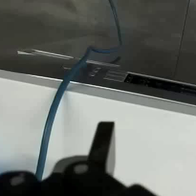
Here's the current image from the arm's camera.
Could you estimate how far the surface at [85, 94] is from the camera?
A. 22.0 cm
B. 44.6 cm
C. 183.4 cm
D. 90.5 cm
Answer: B. 44.6 cm
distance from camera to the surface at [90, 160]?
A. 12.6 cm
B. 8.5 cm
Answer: A. 12.6 cm
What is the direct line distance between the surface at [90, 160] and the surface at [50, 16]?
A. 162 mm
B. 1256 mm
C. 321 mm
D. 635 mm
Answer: B. 1256 mm
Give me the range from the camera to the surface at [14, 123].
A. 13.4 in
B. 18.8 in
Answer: B. 18.8 in
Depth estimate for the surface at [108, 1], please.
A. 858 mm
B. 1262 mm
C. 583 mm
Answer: B. 1262 mm
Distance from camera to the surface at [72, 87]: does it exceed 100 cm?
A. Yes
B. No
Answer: B. No
